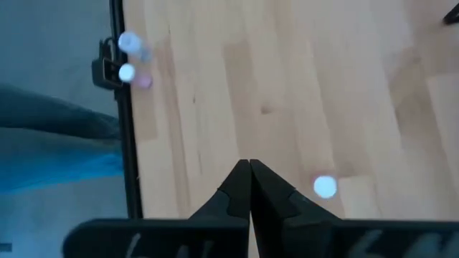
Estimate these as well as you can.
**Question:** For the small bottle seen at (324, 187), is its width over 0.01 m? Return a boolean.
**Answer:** true

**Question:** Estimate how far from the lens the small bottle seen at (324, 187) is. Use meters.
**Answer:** Maybe 0.289 m.

